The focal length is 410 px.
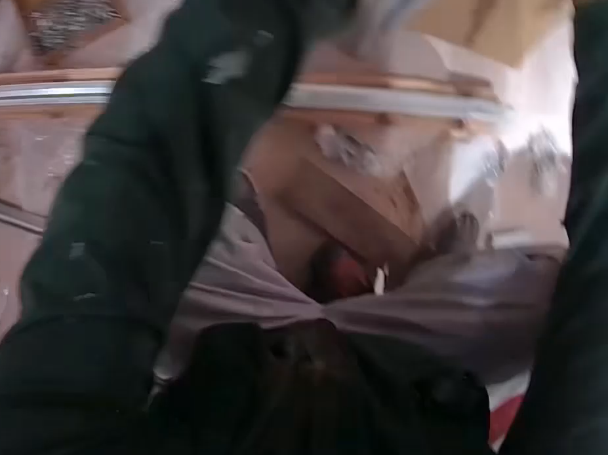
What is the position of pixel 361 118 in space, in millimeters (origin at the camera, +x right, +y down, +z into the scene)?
(92, -162, 599)

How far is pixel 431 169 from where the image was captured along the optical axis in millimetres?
661

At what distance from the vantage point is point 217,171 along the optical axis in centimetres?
23.9

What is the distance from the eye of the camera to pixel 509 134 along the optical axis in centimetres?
66.2

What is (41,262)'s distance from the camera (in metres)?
0.177

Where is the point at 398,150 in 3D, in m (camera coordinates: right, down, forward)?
(0.156, -0.120, 0.641)

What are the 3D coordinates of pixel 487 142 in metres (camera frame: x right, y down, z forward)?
(0.333, -0.137, 0.658)

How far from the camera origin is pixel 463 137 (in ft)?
2.133

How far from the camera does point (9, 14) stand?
0.477 metres

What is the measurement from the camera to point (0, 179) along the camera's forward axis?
0.600m

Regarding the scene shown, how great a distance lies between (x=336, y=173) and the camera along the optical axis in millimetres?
665

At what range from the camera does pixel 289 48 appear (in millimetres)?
236
